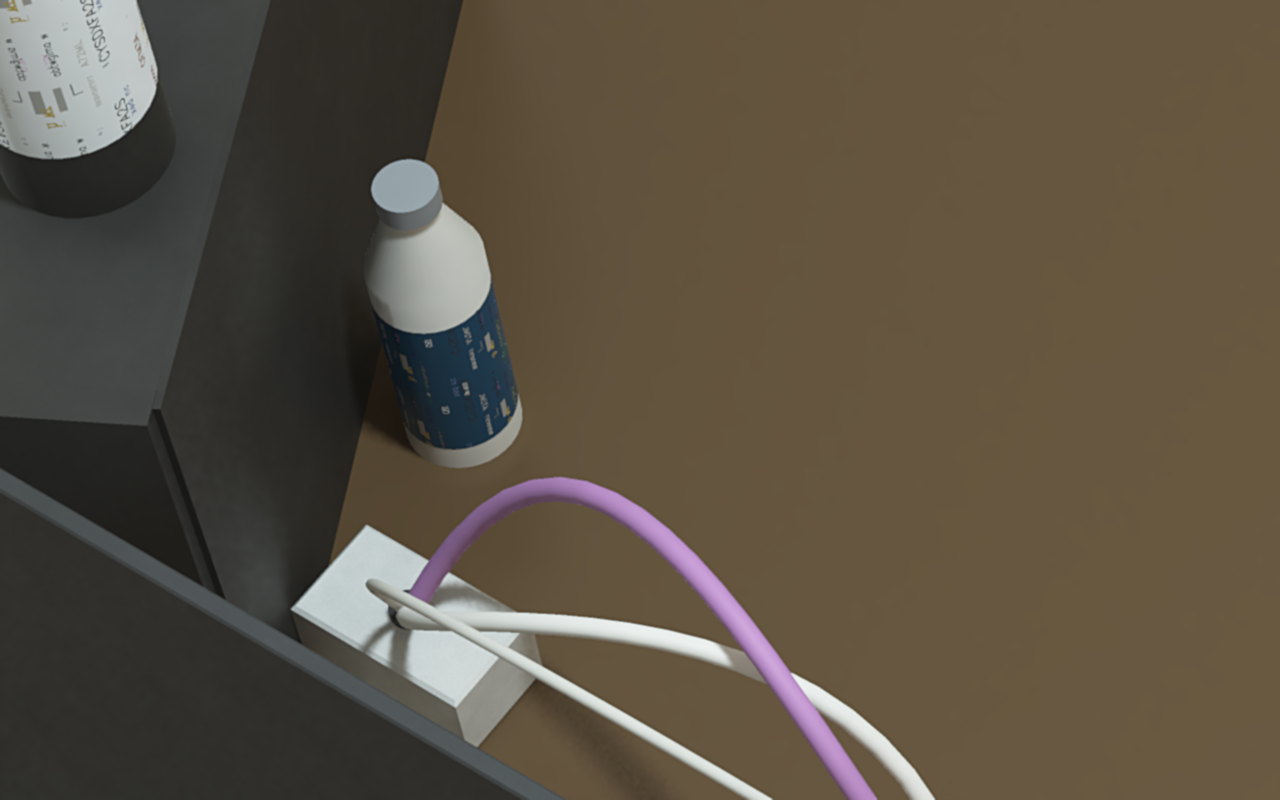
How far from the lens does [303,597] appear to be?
205.2cm

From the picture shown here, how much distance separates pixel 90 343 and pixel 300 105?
0.205 m

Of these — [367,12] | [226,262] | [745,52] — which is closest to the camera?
[226,262]

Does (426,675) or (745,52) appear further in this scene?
(745,52)

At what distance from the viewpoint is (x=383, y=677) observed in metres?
2.040

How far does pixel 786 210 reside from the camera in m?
2.209

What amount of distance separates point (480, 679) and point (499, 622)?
0.440 ft

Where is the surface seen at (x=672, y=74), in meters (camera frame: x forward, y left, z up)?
(2.268, -0.016, 0.163)

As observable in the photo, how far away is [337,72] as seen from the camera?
6.811 ft

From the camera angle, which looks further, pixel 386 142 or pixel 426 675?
pixel 386 142

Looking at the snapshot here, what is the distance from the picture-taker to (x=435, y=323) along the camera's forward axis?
80.70 inches

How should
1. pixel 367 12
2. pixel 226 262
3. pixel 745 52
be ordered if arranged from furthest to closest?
1. pixel 745 52
2. pixel 367 12
3. pixel 226 262

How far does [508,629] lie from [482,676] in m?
0.136

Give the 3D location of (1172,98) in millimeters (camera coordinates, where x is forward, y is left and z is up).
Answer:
(2222, -261, 148)

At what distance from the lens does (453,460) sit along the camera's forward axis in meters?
2.136

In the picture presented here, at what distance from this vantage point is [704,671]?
2.058 meters

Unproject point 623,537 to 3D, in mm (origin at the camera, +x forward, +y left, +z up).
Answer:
(2107, 8, -64)

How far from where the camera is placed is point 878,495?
6.903 ft

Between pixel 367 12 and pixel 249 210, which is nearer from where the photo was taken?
pixel 249 210

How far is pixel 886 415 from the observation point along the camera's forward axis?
83.86 inches

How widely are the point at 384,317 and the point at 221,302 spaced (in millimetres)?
159

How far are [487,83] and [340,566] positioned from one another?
326 mm

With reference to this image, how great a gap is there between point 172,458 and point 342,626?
202 mm
